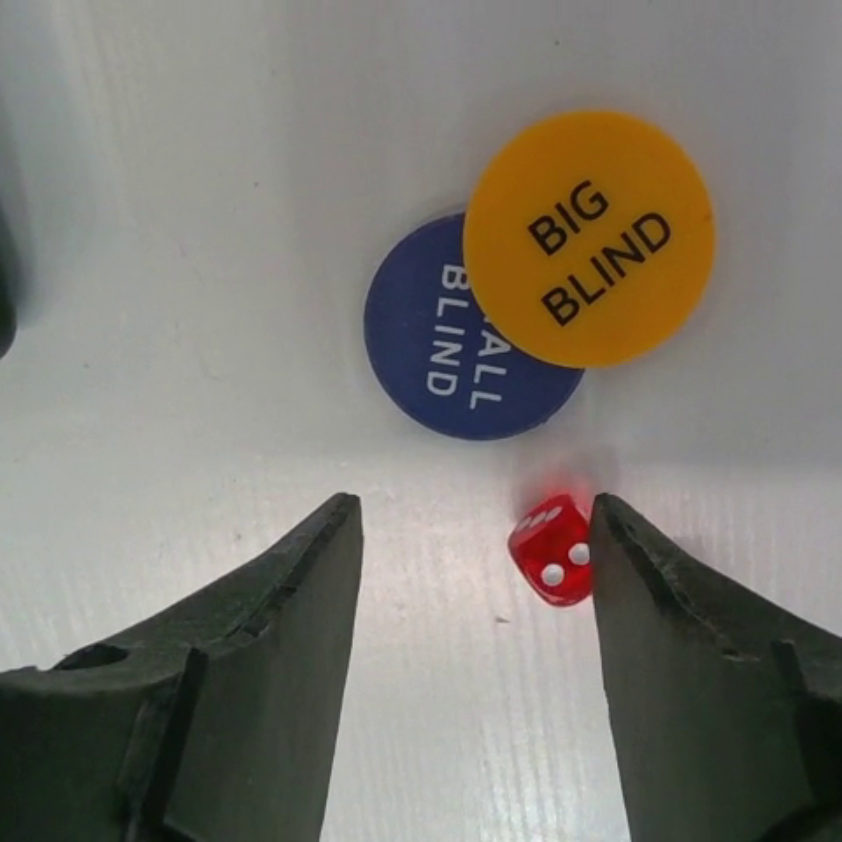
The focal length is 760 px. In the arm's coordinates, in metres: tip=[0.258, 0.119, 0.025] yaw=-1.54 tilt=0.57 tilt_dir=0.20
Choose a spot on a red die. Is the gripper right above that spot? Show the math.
Red die: pixel (546, 544)
Spot straight below the gripper: (485, 467)
Offset right in the image ≈ 0.014 m
Offset up in the image ≈ -0.012 m
Image right, in the arm's axes = (cos(yaw), sin(yaw)) = (cos(-1.54), sin(-1.54)) = (0.031, -1.000)
Image up, in the arm's axes = (-sin(yaw), cos(yaw)) = (1.000, 0.031)
Move = offset right × image right + offset up × image up = 0.014 × (0.031, -1.000) + (-0.012) × (1.000, 0.031) = (-0.012, -0.014) m
Target = tip + move = (0.258, 0.119) + (-0.012, -0.014) = (0.246, 0.105) m
Distance to move = √((-0.012)² + (-0.014)²) = 0.018 m
Lined up (within 0.02 m)? 0.018 < 0.02, so yes
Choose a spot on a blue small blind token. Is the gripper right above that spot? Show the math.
Blue small blind token: pixel (458, 378)
Spot straight below the gripper: (485, 467)
Offset right in the image ≈ -0.005 m
Offset up in the image ≈ 0.021 m
Image right, in the arm's axes = (cos(yaw), sin(yaw)) = (cos(-1.54), sin(-1.54)) = (0.031, -1.000)
Image up, in the arm's axes = (-sin(yaw), cos(yaw)) = (1.000, 0.031)
Move = offset right × image right + offset up × image up = -0.005 × (0.031, -1.000) + 0.021 × (1.000, 0.031) = (0.021, 0.006) m
Target = tip + move = (0.258, 0.119) + (0.021, 0.006) = (0.279, 0.125) m
Distance to move = √(0.021² + 0.006²) = 0.022 m
Lined up (within 0.02 m)? 0.022 ≥ 0.02, so no
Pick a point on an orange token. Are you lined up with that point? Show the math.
Orange token: pixel (588, 241)
Spot straight below the gripper: (485, 467)
Offset right in the image ≈ 0.020 m
Offset up in the image ≈ 0.050 m
Image right, in the arm's axes = (cos(yaw), sin(yaw)) = (cos(-1.54), sin(-1.54)) = (0.031, -1.000)
Image up, in the arm's axes = (-sin(yaw), cos(yaw)) = (1.000, 0.031)
Move = offset right × image right + offset up × image up = 0.020 × (0.031, -1.000) + 0.050 × (1.000, 0.031) = (0.051, -0.018) m
Target = tip + move = (0.258, 0.119) + (0.051, -0.018) = (0.309, 0.101) m
Distance to move = √(0.051² + (-0.018)²) = 0.054 m
Lined up (within 0.02 m)? 0.054 ≥ 0.02, so no
